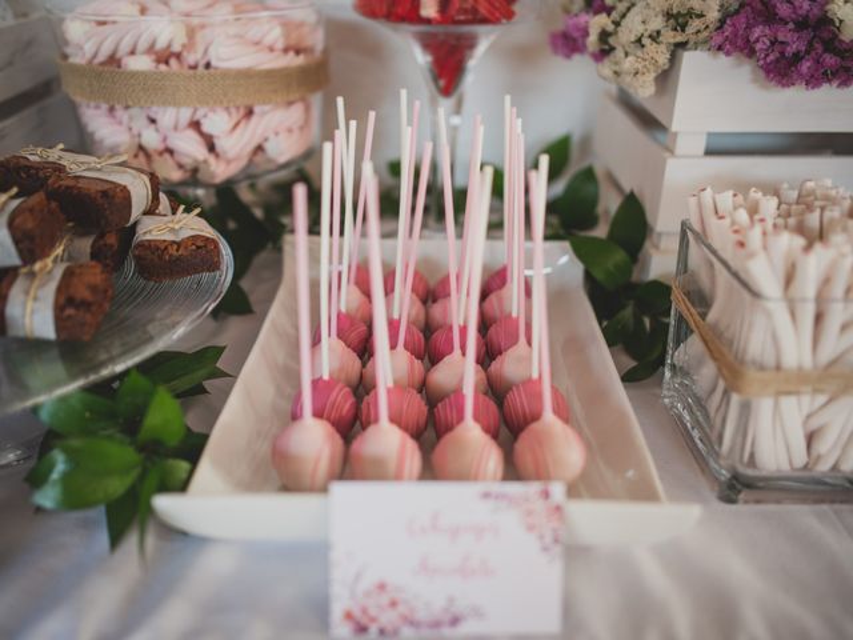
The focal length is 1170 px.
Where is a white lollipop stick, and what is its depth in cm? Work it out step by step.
Pixel: (541, 280)
Edges: (541, 155), (547, 414)
Size in the image = √((547 − 541)² + (414 − 155)²) = 259 px
Actual size ≈ 12.7 cm
Depth = focal length × actual size ÷ size in the image = 1170 × 12.7 ÷ 259 = 57.4 cm
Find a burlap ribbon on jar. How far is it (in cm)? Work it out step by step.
Pixel: (195, 86)
Edges: (64, 86), (328, 80)
Size in the image = √((328 − 64)² + (86 − 80)²) = 264 px
Actual size ≈ 17.3 cm
Depth = focal length × actual size ÷ size in the image = 1170 × 17.3 ÷ 264 = 76.7 cm
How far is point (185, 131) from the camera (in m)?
0.774
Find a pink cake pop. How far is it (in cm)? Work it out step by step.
Pixel: (548, 431)
Edges: (540, 156), (551, 479)
Size in the image = √((551 − 540)² + (479 − 156)²) = 323 px
Actual size ≈ 16.1 cm
Depth = focal length × actual size ÷ size in the image = 1170 × 16.1 ÷ 323 = 58.3 cm
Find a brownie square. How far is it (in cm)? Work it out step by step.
Pixel: (99, 200)
Edges: (48, 196), (159, 203)
Size in the image = √((159 − 48)² + (203 − 196)²) = 111 px
Actual size ≈ 6.1 cm
Depth = focal length × actual size ÷ size in the image = 1170 × 6.1 ÷ 111 = 64.3 cm
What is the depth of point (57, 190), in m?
0.641
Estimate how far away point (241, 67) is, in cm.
76.5
